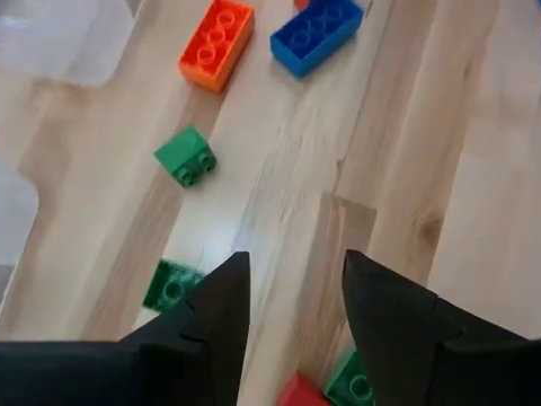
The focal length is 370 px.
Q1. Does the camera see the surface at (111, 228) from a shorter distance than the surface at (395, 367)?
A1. No.

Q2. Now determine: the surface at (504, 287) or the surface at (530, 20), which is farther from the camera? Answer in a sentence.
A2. Of the surface at (504, 287) and the surface at (530, 20), the more distant from the viewpoint is the surface at (530, 20).

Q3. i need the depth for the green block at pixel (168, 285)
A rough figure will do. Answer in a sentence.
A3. The distance between the lens and the green block at pixel (168, 285) is 22 cm.

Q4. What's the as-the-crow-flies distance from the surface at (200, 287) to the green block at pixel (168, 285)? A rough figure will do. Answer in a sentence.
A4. In the real scene, the surface at (200, 287) and the green block at pixel (168, 285) are separated by 15 cm, point to point.

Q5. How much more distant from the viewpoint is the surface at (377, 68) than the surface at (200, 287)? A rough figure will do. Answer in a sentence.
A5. The difference in camera distance, the surface at (377, 68) minus the surface at (200, 287), is 20 cm.

